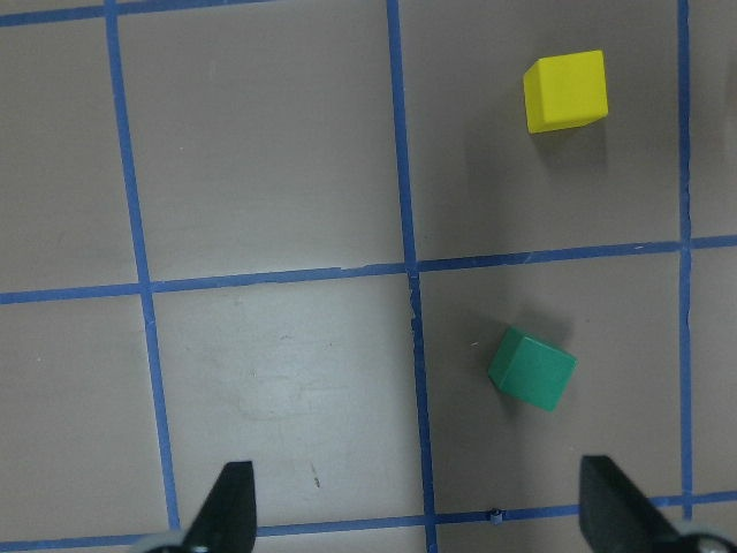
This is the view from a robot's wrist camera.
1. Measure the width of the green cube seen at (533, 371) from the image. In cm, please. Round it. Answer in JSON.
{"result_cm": 6}
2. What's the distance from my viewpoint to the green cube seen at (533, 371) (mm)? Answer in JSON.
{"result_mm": 435}
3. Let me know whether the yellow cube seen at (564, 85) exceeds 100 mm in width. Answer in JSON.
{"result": false}
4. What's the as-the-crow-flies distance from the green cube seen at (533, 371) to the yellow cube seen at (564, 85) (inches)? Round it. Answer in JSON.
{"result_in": 9}
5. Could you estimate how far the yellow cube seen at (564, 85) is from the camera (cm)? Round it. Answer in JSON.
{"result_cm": 41}
